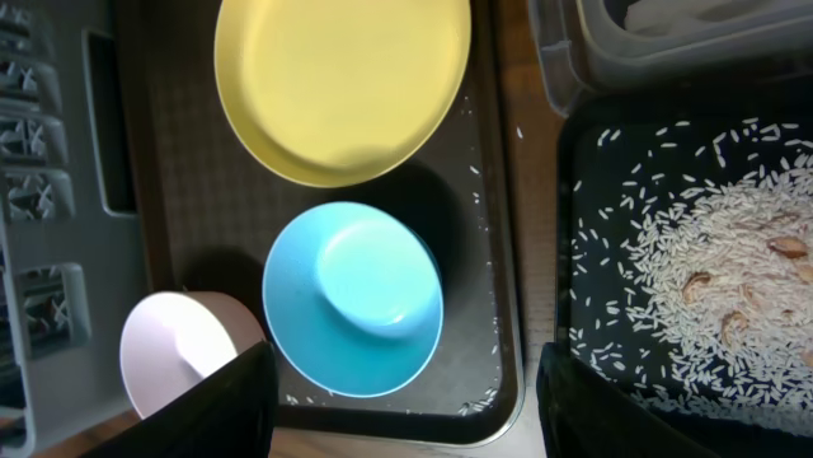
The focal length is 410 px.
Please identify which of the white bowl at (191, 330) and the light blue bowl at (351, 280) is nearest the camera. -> The light blue bowl, it seems.
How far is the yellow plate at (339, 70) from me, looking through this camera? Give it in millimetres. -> 281 millimetres from the camera.
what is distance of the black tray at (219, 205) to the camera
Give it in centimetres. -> Depth: 32.9 centimetres.
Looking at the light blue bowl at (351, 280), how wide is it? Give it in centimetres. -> Somewhere near 11.8 centimetres.
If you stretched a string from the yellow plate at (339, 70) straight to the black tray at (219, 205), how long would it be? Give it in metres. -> Around 0.146 metres.
